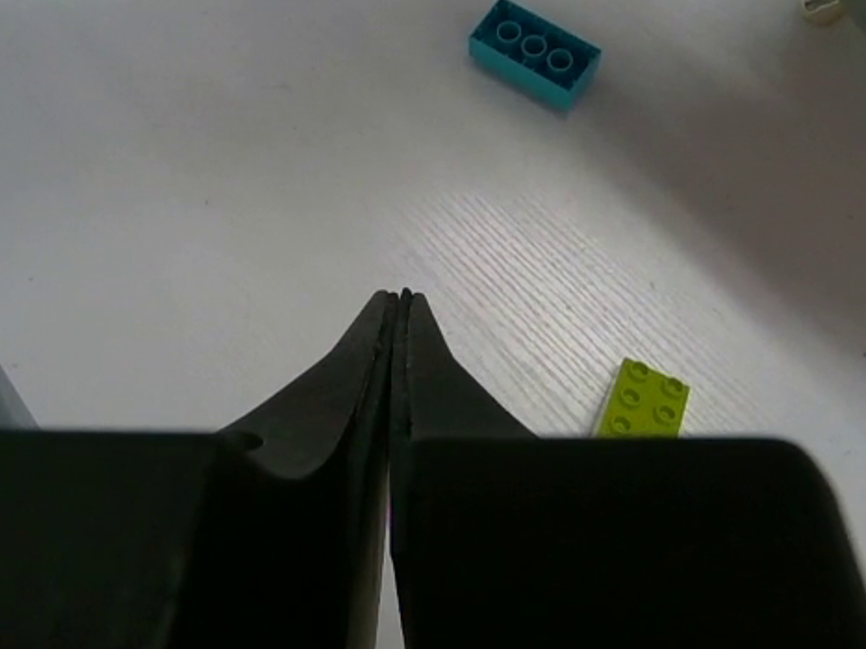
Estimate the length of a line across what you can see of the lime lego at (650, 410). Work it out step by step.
Physical size ≈ 3.3 cm
Endpoints: (607, 394), (682, 423)
Size in pixels = √((682 - 607)² + (423 - 394)²) = 80 px
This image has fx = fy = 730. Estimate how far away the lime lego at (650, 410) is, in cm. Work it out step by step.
Distance from the camera = focal length × physical size / size in pixels = 730 × 3.3 / 80 = 30.1 cm
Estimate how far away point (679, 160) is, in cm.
37.7
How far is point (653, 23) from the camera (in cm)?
40.5
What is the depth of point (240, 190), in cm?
39.3
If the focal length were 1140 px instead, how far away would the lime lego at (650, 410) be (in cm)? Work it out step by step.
Distance from the camera = focal length × physical size / size in pixels = 1140 × 3.3 / 80 = 47.0 cm
